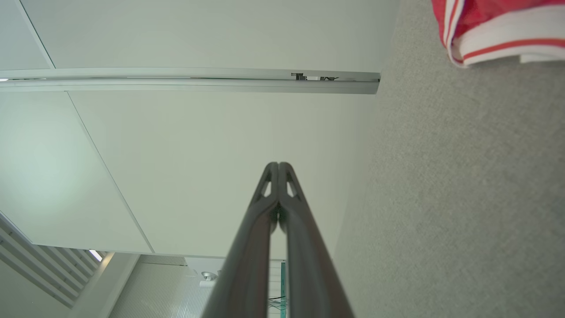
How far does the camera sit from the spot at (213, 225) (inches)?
Around 43.2 in

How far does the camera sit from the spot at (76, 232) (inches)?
Around 49.5 in

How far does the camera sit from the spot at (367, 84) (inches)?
Around 25.3 in

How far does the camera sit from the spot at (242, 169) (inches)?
Around 34.3 in

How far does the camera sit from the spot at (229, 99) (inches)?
Around 27.9 in

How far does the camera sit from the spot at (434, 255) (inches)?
Around 7.9 in

